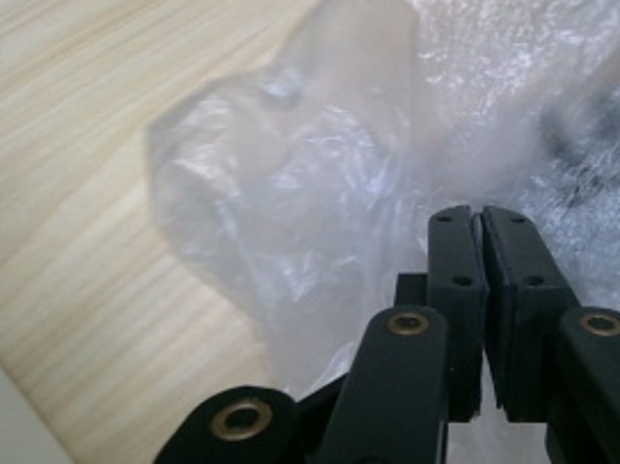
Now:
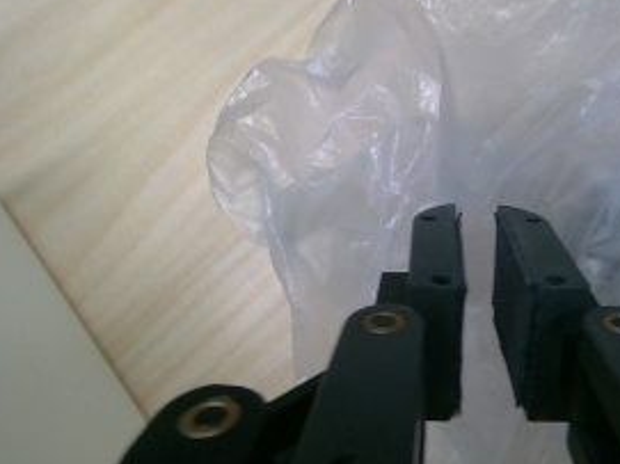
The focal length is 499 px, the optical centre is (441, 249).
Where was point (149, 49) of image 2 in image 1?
[64, 83]
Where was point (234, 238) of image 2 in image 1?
[148, 261]
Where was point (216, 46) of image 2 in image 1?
[133, 85]
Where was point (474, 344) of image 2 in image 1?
hidden
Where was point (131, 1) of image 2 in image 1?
[45, 37]
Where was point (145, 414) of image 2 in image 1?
[50, 430]
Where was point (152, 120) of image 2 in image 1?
[65, 150]
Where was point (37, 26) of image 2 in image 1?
out of view
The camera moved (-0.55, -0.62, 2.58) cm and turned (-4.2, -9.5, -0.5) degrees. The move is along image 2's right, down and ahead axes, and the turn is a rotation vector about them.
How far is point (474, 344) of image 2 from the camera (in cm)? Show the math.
Same point in image 1: hidden, so can't triangulate
Depth: about 14.4 cm
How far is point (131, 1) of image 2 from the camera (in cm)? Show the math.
Same point in image 1: (45, 37)
Lens distortion: small
With the camera's turn undone = (45, 37) rotated by (4.2, 9.5, 0.5) degrees = (157, 15)
Parallax in x = 157 - 131 = 26 px
Pixels from centre = 157 - 441 = -284 px
Depth = (focal length * move right - pixels from centre * move ahead) / parallax = (499 * (-0.55) - (-284) * 2.58) / 26 = (-274.45 - (-732.72)) / 26 = 458.27 / 26 = 17.6 cm
